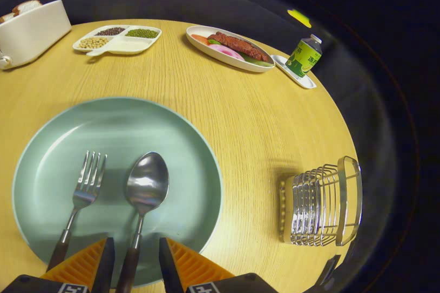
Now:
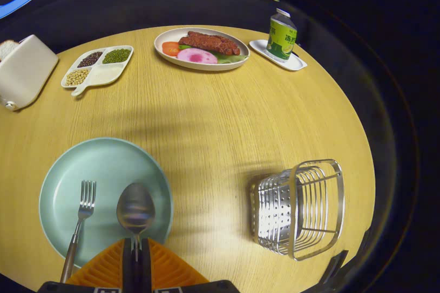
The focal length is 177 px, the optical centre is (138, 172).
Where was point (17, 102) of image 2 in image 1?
[14, 59]
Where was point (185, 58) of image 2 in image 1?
[216, 50]
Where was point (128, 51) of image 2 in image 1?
[155, 32]
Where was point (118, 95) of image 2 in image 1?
[142, 66]
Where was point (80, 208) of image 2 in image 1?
[77, 189]
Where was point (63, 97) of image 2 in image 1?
[71, 60]
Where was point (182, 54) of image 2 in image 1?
[212, 47]
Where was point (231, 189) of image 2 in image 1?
[264, 182]
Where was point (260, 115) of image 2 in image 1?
[283, 118]
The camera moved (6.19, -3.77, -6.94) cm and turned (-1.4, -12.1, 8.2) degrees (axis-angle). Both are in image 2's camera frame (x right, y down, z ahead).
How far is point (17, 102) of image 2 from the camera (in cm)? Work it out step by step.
Same point in image 1: (14, 59)
Lens distortion: too large to triangulate
Depth by eye ≈ 32.8 cm
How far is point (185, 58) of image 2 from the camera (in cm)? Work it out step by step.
Same point in image 1: (216, 50)
Lens distortion: too large to triangulate
Depth by eye ≈ 26.0 cm
